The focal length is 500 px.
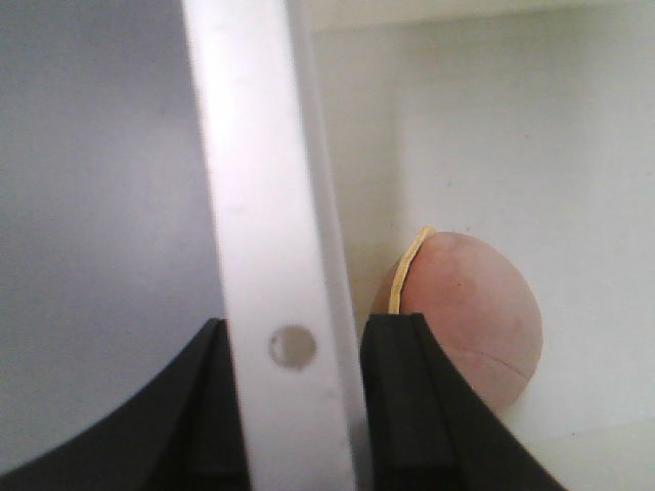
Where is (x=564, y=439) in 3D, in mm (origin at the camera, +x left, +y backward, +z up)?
(-138, -283, -120)

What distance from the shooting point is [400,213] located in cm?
28.8

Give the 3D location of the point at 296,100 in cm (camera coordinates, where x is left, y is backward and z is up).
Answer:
(0.3, -7.5, 1.8)

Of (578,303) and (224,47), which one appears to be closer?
(224,47)

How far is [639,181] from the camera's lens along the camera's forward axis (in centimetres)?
30.7

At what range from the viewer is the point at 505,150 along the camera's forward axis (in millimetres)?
303

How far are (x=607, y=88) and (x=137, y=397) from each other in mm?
327

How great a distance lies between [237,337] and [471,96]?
0.270 m

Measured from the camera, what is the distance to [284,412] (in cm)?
7.2

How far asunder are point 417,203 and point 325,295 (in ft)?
0.738

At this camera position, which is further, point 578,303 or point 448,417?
point 578,303

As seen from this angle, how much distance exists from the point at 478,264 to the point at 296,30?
0.526 ft

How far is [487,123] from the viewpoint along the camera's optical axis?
0.995ft

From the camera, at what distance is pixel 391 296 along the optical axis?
0.214 m

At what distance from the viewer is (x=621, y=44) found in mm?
314

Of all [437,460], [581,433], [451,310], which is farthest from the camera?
[581,433]

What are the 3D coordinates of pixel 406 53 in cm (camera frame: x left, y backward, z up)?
(-5.4, -30.0, 10.0)

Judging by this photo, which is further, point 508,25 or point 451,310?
point 508,25

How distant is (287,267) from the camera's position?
0.074m

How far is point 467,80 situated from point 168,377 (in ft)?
0.890

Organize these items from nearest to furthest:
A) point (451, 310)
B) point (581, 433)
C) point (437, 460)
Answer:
1. point (437, 460)
2. point (451, 310)
3. point (581, 433)

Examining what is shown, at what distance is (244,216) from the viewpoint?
75 mm

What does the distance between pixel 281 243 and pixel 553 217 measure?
0.269 meters
